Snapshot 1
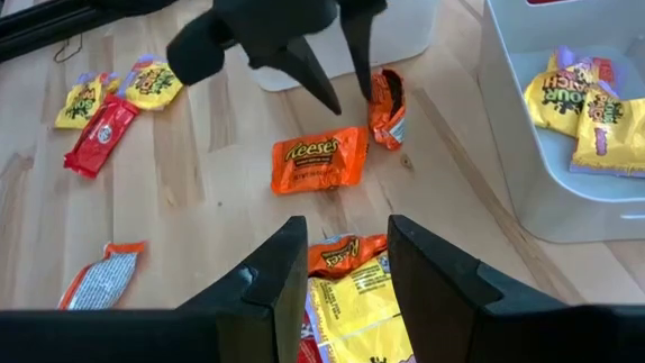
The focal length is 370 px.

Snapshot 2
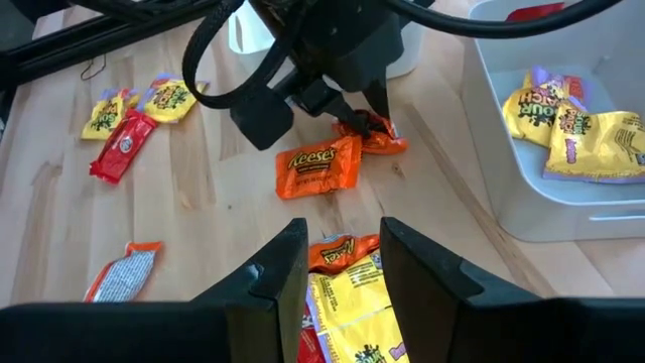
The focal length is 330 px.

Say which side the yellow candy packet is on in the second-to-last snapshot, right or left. right
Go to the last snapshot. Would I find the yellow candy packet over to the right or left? right
